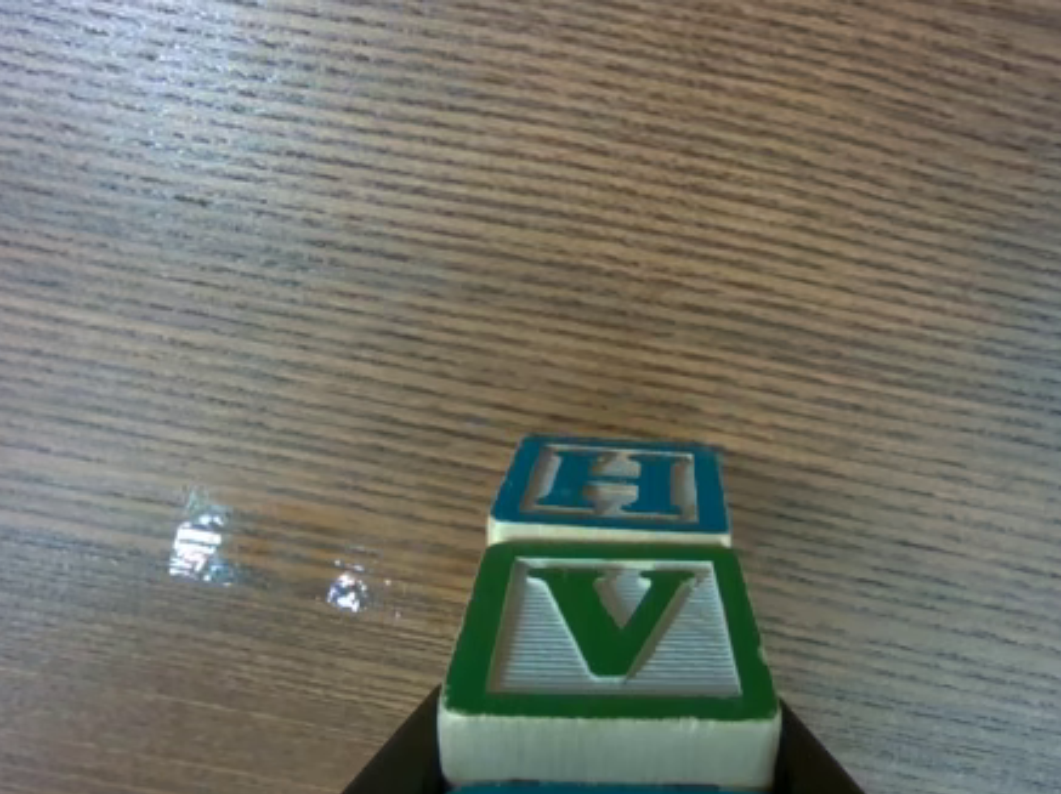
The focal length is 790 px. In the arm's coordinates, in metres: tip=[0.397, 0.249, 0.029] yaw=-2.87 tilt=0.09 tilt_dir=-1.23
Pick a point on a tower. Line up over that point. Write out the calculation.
Tower: pixel (608, 637)
Going straight down, the gripper lands at: (610, 569)
Offset right in the picture ≈ 0.000 m
Offset up in the picture ≈ 0.019 m, ignoring height (the point only appears below the landing spot because of the viewpoint)
Picture right, in the arm's axes = (cos(yaw), sin(yaw)) = (cos(-2.87), sin(-2.87)) = (-0.963, -0.268)
Picture up, in the arm's axes = (-sin(yaw), cos(yaw)) = (0.268, -0.963)
Move = offset right · picture right + offset up · picture up = 0.000 · (-0.963, -0.268) + 0.019 · (0.268, -0.963) = (0.005, -0.018) m
Goal = tip + move = (0.397, 0.249) + (0.005, -0.018) = (0.402, 0.231) m
Length of the move = √(0.005² + (-0.018)²) = 0.019 m
Lined up already (within 0.02 m)? 0.019 < 0.02, so yes
